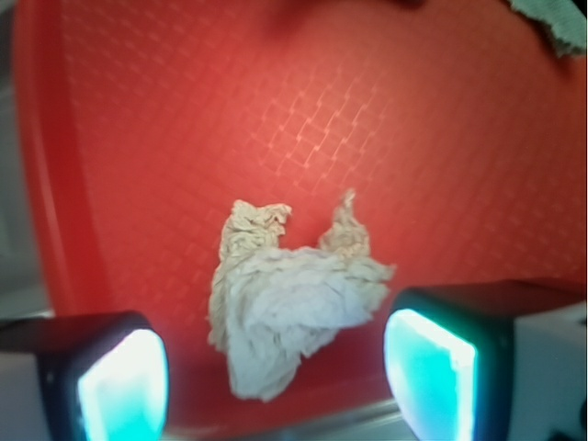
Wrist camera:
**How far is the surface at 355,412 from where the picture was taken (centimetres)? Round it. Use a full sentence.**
The scene depth at the surface at 355,412 is 12 cm.

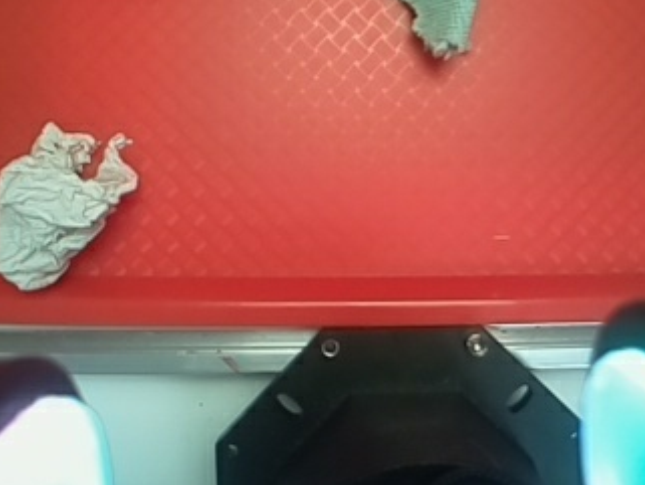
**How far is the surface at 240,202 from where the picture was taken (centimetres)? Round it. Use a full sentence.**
The scene depth at the surface at 240,202 is 29 cm.

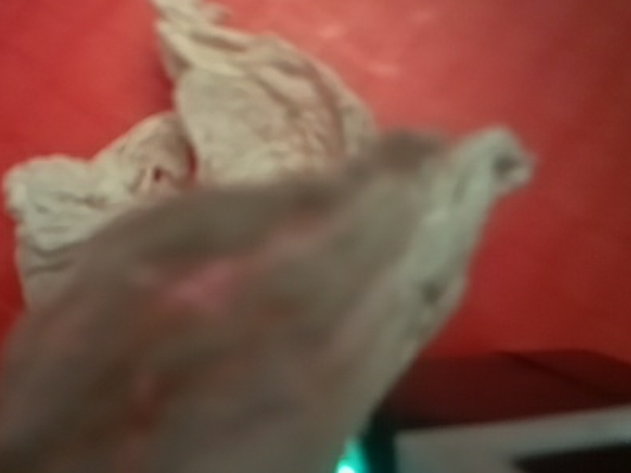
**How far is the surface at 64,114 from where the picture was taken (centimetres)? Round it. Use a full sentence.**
The scene depth at the surface at 64,114 is 6 cm.

